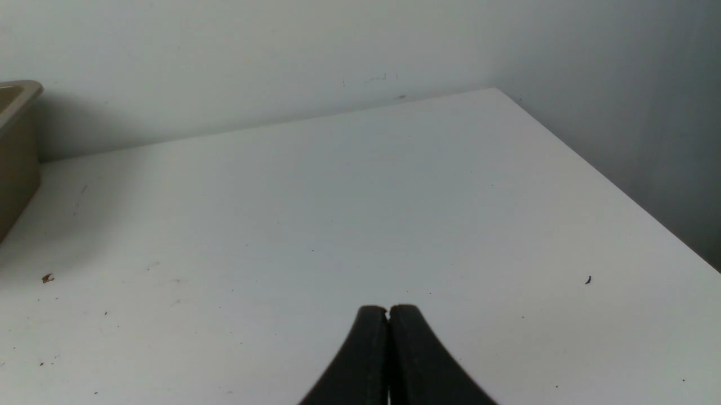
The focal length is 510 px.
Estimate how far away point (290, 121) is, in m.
0.582
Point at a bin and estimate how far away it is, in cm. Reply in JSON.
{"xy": [14, 152], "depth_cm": 43.6}
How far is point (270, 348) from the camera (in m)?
0.310
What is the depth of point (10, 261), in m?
0.401
